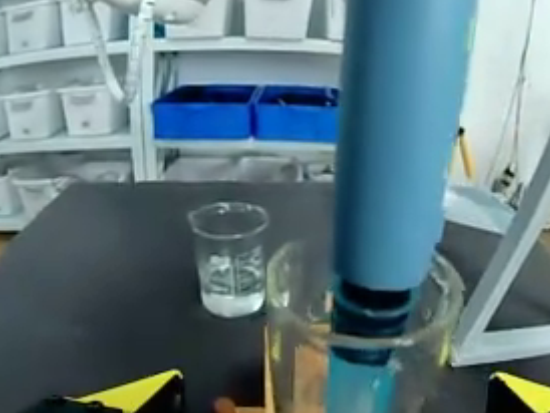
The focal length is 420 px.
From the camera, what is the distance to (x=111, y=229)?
507 millimetres

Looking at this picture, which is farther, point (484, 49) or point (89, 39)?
point (484, 49)

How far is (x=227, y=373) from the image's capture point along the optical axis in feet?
0.967

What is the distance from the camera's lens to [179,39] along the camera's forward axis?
5.190 feet

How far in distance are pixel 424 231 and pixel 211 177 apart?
6.615ft

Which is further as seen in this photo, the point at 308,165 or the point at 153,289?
the point at 308,165

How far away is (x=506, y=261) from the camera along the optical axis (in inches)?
10.21

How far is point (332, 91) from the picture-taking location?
2.154 metres

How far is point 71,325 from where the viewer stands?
336mm

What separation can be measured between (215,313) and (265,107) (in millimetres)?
1374

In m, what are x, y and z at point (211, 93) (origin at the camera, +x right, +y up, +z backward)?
(-0.339, 0.589, -2.148)

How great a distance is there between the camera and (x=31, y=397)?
0.256 metres

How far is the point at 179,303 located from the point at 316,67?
6.537 ft

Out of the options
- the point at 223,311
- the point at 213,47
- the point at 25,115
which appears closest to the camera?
the point at 223,311

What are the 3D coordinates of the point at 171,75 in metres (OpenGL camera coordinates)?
(-0.555, 0.686, -2.110)

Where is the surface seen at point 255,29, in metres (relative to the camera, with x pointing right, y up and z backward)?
(-0.091, 0.688, -1.548)

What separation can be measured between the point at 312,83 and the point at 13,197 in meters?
1.719

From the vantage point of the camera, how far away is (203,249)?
33.4 cm

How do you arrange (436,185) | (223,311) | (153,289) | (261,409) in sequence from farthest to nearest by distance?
(153,289) → (223,311) → (261,409) → (436,185)

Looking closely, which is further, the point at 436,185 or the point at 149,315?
the point at 149,315

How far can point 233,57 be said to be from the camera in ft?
7.036

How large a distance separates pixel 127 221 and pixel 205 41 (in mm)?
1247

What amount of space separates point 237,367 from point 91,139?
1731 millimetres
